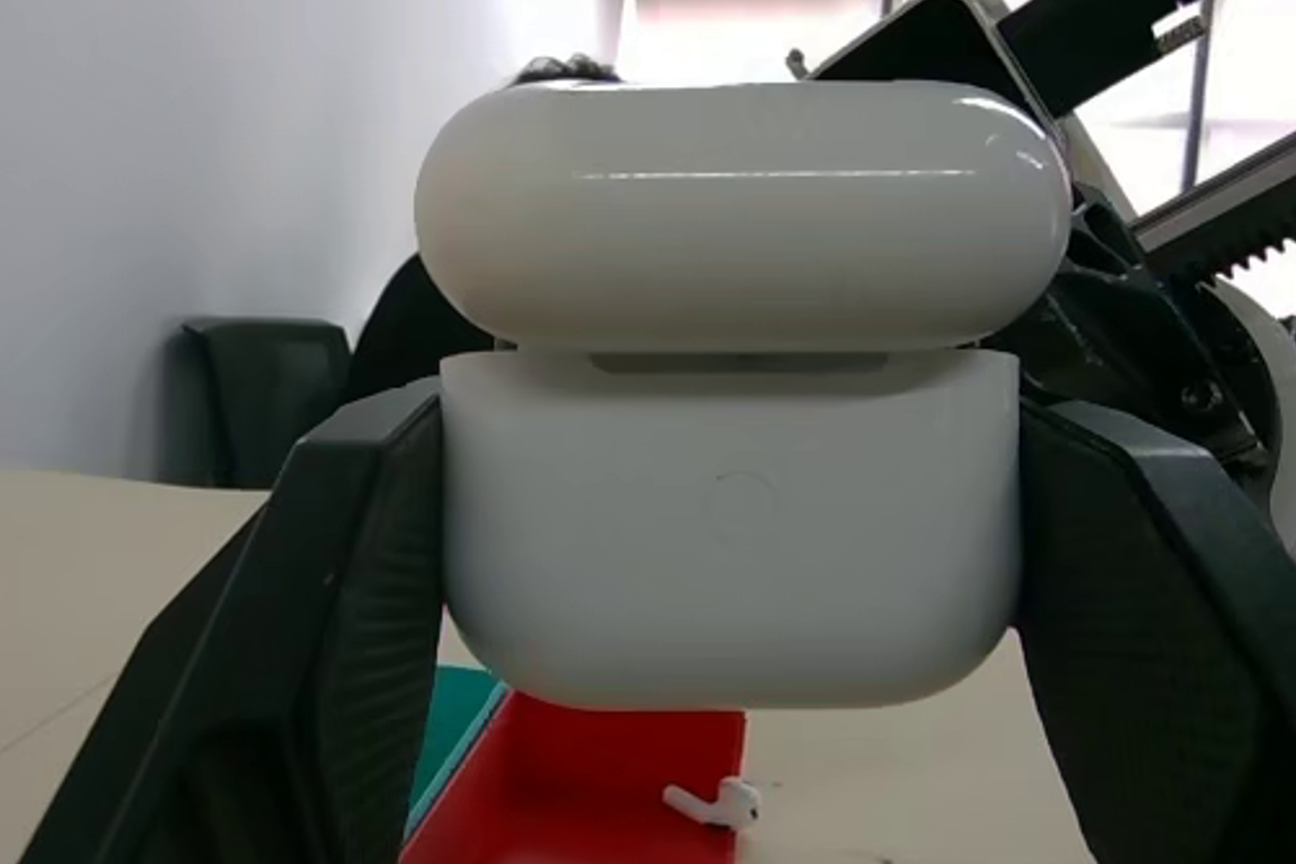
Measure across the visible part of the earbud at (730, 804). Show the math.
Actual size ≈ 2.6 cm
Opposite edges: (681, 813), (758, 800)
Size in the image = sqrt((758 - 681)^2 + (813 - 800)^2) = 78 px
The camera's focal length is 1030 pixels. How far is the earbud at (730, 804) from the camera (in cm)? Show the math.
Distance = focal length * actual size / size in the image = 1030 * 2.6 / 78 = 34.3 cm
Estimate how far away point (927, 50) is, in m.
0.17
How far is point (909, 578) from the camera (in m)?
0.09
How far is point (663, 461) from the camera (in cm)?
8.6
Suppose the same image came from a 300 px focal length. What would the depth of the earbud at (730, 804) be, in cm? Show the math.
Distance = focal length * actual size / size in the image = 300 * 2.6 / 78 = 10.0 cm
